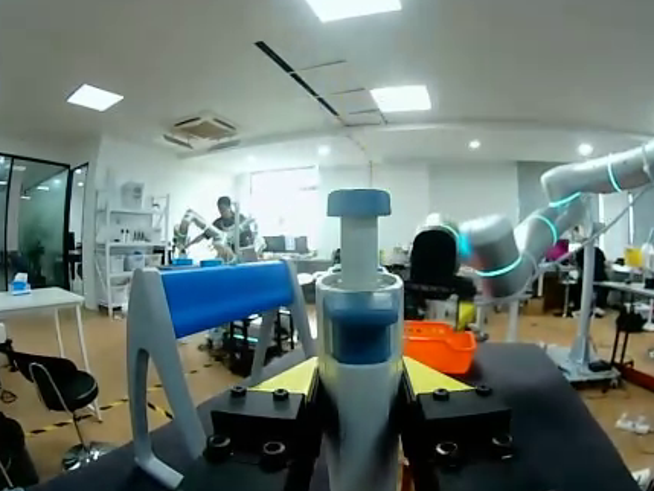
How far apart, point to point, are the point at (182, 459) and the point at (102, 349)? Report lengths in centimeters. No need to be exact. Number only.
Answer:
293
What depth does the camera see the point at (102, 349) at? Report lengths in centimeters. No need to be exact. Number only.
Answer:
242
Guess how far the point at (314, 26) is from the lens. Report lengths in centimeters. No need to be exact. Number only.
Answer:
202
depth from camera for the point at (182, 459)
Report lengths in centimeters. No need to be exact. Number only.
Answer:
35
